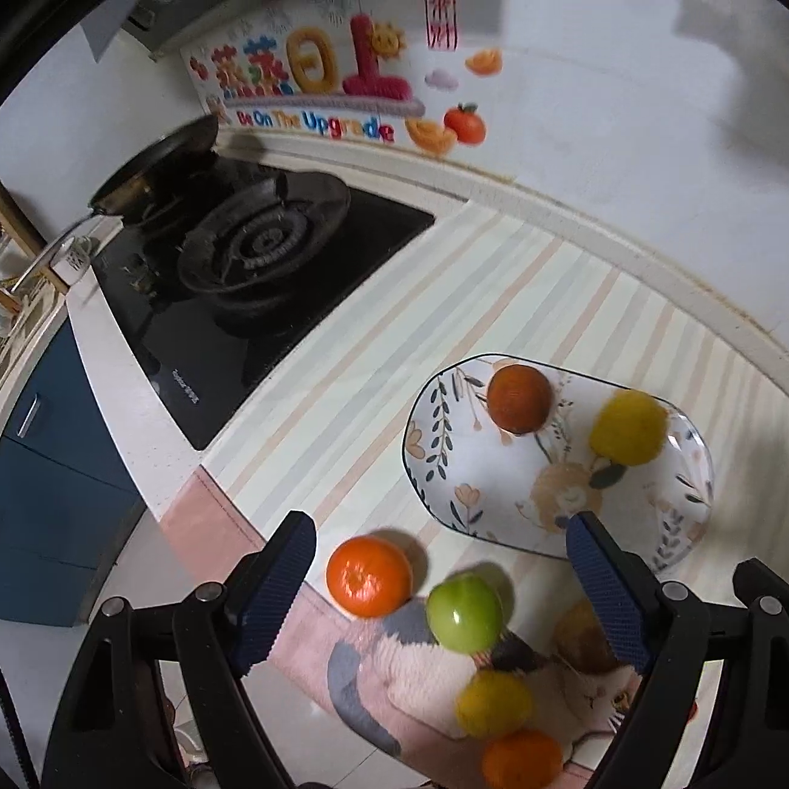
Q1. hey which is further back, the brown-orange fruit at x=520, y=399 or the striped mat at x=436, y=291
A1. The striped mat.

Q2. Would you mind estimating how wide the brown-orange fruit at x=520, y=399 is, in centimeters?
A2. roughly 5.2 centimeters

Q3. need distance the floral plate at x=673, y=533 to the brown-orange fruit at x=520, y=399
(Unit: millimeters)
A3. roughly 181 millimeters

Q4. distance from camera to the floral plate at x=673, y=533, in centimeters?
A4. It's about 26.2 centimeters away.

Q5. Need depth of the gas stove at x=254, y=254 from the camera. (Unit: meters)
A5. About 0.411 meters from the camera.

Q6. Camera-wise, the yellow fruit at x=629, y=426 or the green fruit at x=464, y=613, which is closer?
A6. It's the green fruit.

